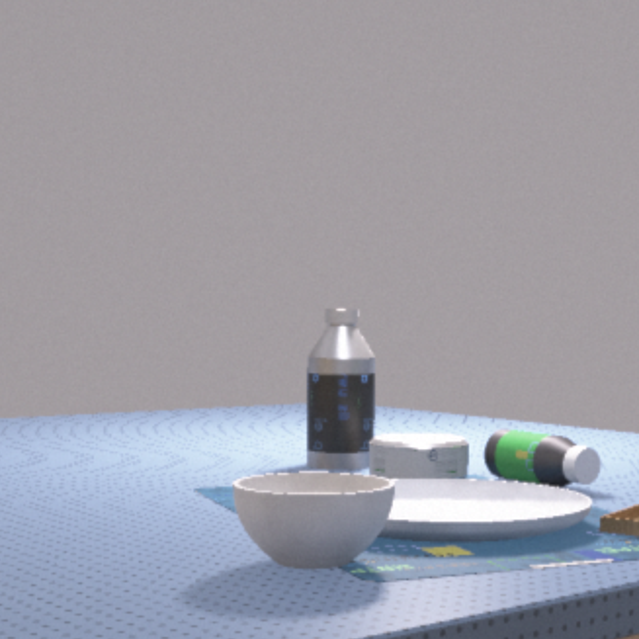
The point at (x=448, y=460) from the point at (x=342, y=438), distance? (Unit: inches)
5.2
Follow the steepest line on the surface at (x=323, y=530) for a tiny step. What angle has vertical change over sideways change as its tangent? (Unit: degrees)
66
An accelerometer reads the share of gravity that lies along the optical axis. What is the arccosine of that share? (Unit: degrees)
89
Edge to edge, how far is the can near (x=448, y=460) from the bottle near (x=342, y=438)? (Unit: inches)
1.6
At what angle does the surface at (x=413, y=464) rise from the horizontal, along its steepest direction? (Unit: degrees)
90
